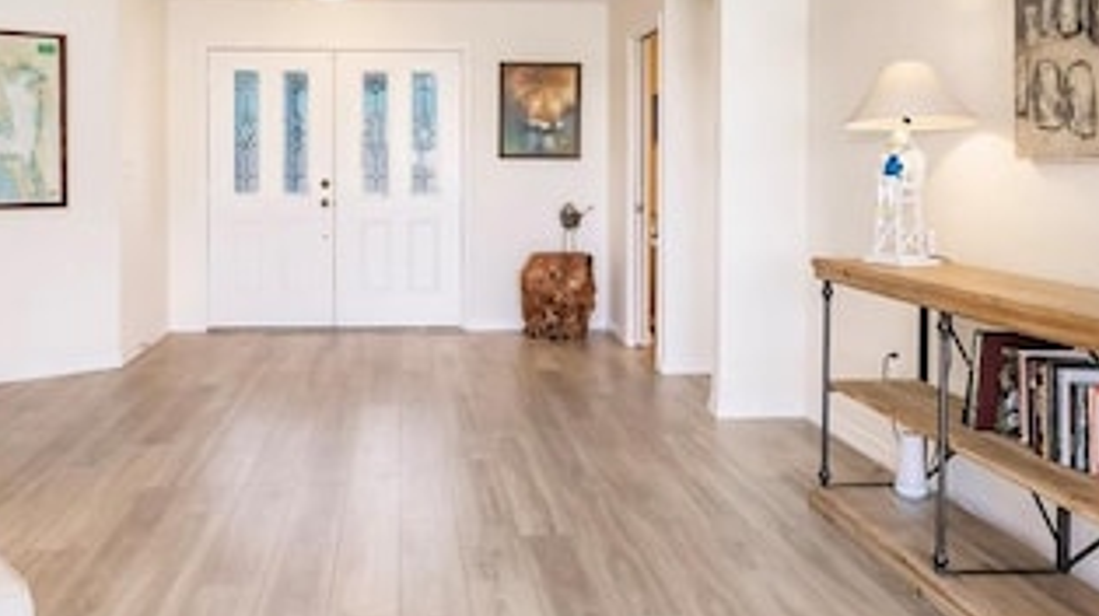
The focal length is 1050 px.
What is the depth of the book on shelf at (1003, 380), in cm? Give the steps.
Endpoints: (1015, 332), (1001, 431)
Physical span ≈ 27.7 cm
Apparent span = √((1015 - 1001)² + (431 - 332)²) = 100 px
Distance = focal length · physical span / apparent span = 1050 · 27.7 / 100 = 290.9 cm
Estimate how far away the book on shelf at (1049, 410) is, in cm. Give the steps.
Endpoints: (1059, 350), (1059, 462)
Physical span ≈ 28.5 cm
Apparent span = 462 - 350 = 112 px
Distance = focal length · physical span / apparent span = 1050 · 28.5 / 112 = 267.2 cm
